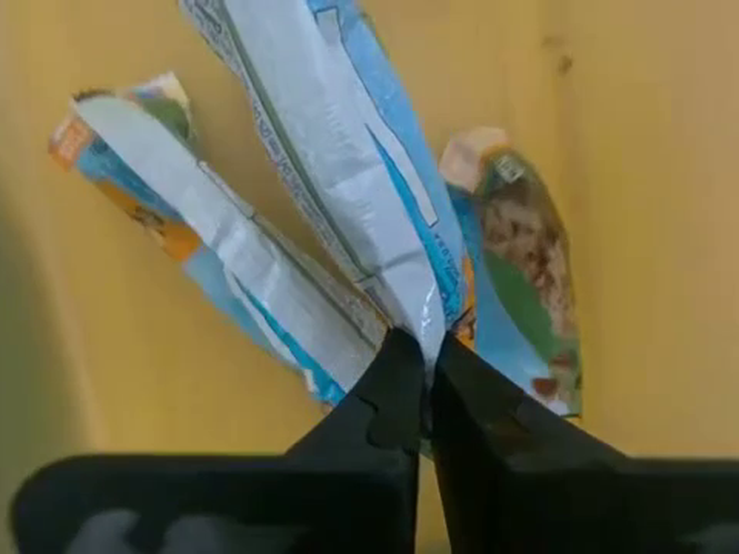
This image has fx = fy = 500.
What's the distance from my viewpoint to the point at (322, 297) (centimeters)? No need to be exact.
About 14 cm.

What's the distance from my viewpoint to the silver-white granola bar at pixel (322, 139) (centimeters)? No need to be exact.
About 9 cm.

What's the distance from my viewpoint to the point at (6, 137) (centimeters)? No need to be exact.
About 16 cm.

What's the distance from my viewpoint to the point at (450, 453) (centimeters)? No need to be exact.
About 8 cm.

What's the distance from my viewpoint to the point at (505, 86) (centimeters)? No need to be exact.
About 15 cm.

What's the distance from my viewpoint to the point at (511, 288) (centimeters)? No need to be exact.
About 14 cm.

